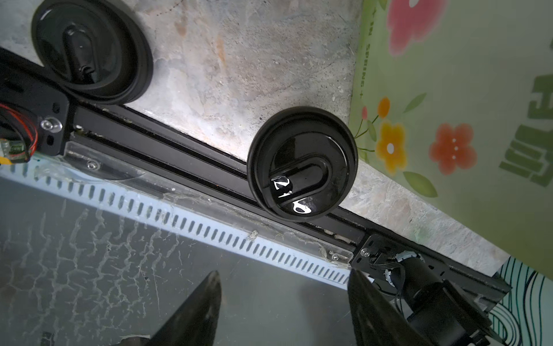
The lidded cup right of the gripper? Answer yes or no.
yes

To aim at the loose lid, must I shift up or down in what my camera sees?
up

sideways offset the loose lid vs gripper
17.5cm left

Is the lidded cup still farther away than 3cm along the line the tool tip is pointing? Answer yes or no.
yes

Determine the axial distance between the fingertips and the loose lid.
13.7cm

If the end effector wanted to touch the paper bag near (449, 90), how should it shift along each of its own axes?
9.8cm right, then 7.6cm up, then 6.1cm forward

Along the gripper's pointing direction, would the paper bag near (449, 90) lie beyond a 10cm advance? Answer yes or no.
no

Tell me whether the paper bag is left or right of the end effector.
right

